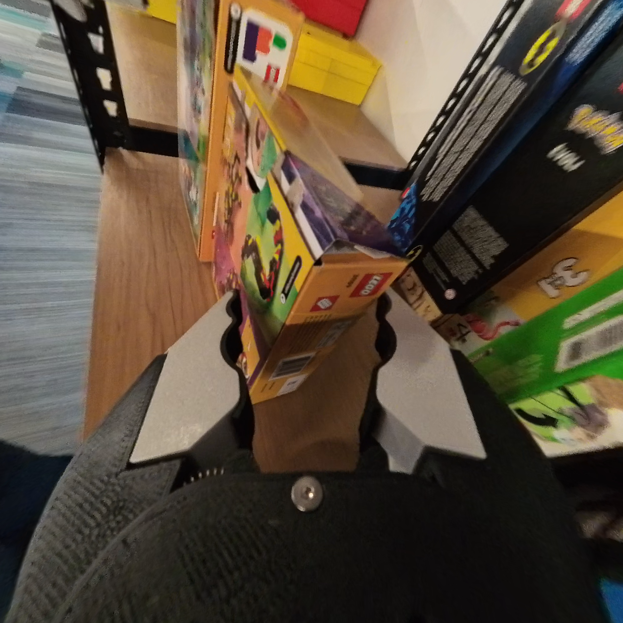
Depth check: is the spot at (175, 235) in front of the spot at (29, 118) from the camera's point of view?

Yes.

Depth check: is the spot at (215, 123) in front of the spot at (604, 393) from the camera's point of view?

No.

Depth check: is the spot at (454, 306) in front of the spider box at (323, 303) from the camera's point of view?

No.

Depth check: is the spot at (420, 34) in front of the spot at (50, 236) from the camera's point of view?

Yes.

